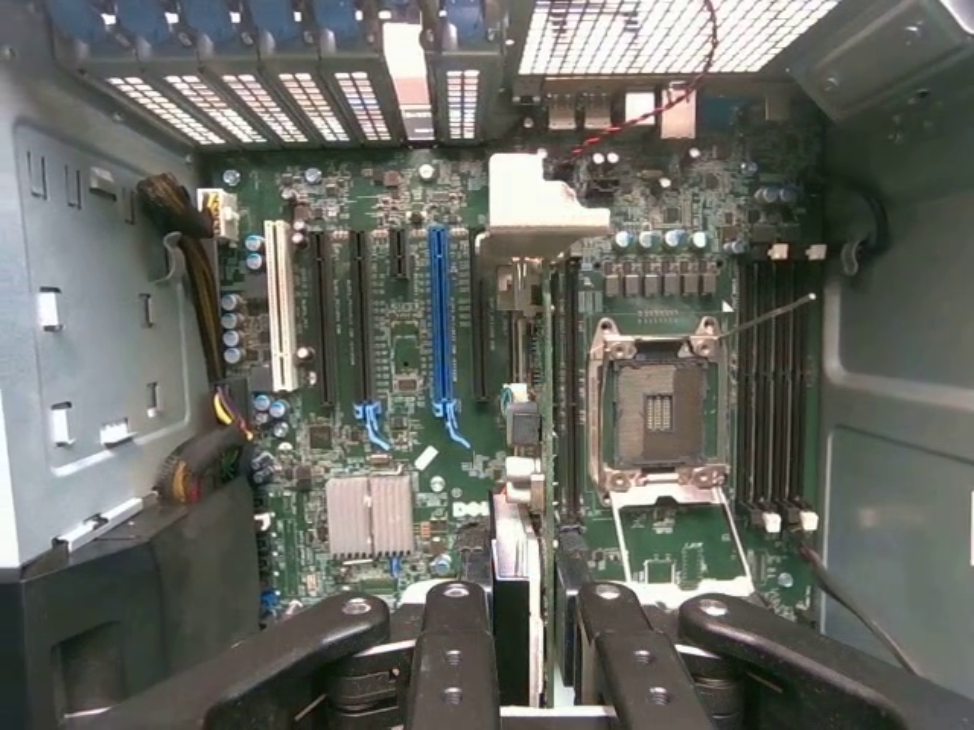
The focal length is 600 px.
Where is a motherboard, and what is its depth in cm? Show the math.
Location: (411, 364)
Endpoints: (247, 377), (816, 363)
Apparent size = √((816 − 247)² + (377 − 363)²) = 569 px
Actual size ≈ 30.6 cm
Distance from the camera = focal length × actual size ÷ apparent size = 600 × 30.6 ÷ 569 = 32.3 cm
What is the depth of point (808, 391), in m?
0.328
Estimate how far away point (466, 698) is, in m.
0.075
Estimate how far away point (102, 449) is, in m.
0.219
